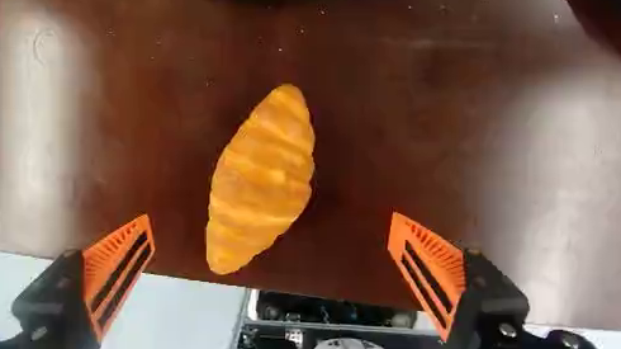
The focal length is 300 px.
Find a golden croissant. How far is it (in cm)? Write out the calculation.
Position in the image: (262, 174)
Edges: (254, 256), (271, 91)
Size in pixels = √((271 - 254)² + (256 - 91)²) = 166 px
True size ≈ 11.9 cm
Distance from the camera = focal length × true size / size in pixels = 300 × 11.9 / 166 = 21.5 cm
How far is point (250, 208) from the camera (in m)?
0.199
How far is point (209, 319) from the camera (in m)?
1.069
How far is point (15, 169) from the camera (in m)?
0.257
